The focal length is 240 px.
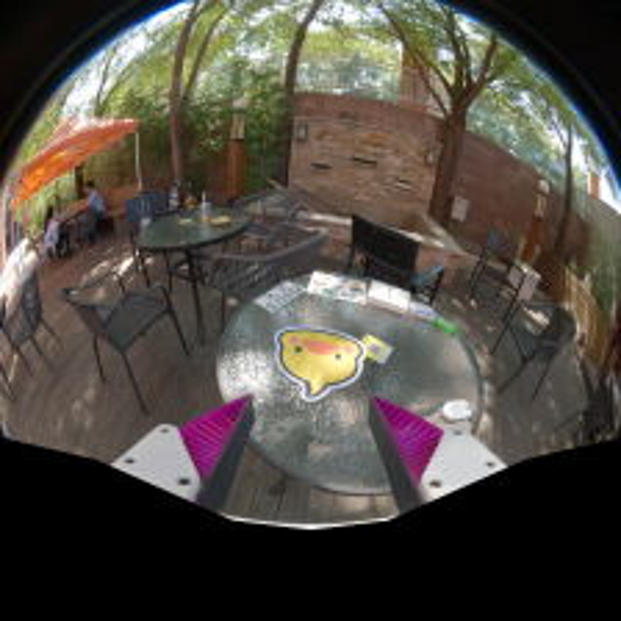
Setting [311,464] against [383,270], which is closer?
[311,464]

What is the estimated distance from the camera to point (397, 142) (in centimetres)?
319.4

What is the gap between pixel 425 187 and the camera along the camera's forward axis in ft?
11.65

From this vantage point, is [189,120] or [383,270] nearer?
[383,270]

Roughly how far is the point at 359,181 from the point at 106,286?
13.419 feet

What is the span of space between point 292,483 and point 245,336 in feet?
2.51

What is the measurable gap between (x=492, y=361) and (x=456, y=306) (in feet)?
2.57

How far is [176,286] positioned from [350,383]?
2.03 meters

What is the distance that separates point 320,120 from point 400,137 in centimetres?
139.9

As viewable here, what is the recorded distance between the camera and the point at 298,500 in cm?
82.0

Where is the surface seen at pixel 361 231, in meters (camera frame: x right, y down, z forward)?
(0.301, -0.463, 1.366)

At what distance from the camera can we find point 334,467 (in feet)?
1.26

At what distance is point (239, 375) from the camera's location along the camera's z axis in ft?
1.74

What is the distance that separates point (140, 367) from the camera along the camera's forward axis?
1261mm

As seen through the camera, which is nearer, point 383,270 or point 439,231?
point 383,270

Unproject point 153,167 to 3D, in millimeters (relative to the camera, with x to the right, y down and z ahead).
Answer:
(-3065, -2772, 3325)

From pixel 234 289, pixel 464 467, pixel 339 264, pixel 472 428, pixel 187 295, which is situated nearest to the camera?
pixel 464 467

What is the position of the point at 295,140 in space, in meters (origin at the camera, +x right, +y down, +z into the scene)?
(-0.273, -2.965, 3.472)

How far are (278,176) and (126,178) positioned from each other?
3.64m

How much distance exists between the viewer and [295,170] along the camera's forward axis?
3.83m

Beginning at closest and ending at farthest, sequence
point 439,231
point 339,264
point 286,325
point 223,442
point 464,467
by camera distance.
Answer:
point 464,467 < point 223,442 < point 286,325 < point 339,264 < point 439,231

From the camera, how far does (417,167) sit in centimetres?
337.8

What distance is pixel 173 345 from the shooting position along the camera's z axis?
1.47m
